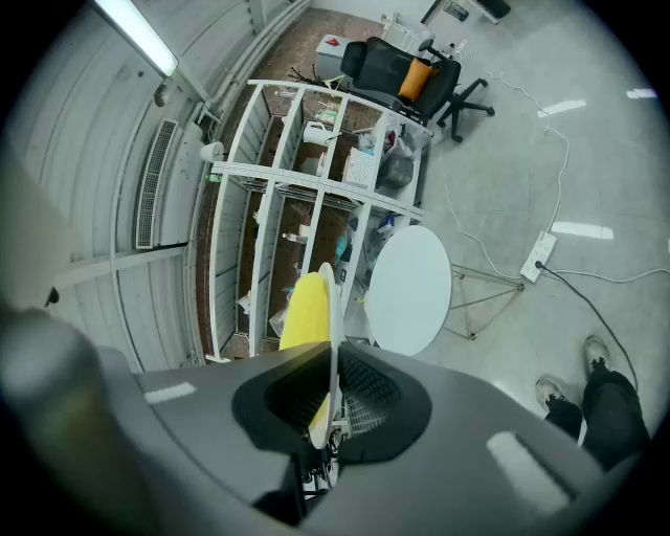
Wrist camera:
the surface at (326, 148) distance from lens: 1.71 m.
farther one between the surface at (260, 239) and the surface at (295, 170): The surface at (295, 170).
sensor-to-surface at (376, 214) distance: 1.86 m.
real distance the surface at (326, 148) to the surface at (295, 170): 0.48 m.
sensor-to-surface at (274, 218) distance: 1.56 m.
the surface at (450, 134) z distance from camera: 1.03 m.
lens-to-surface at (303, 158) distance: 1.70 m.
